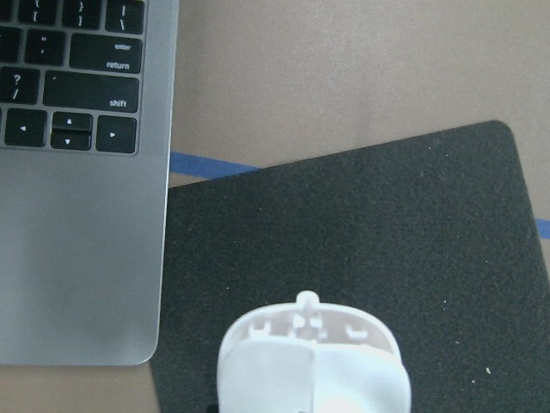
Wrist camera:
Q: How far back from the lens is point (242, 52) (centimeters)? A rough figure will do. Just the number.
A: 20
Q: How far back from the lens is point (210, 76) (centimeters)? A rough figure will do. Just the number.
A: 20
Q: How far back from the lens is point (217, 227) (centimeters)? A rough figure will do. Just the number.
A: 19
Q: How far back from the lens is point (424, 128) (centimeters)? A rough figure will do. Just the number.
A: 21
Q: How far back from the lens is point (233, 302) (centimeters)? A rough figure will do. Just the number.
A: 19
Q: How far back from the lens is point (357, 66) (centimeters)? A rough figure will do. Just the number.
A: 21
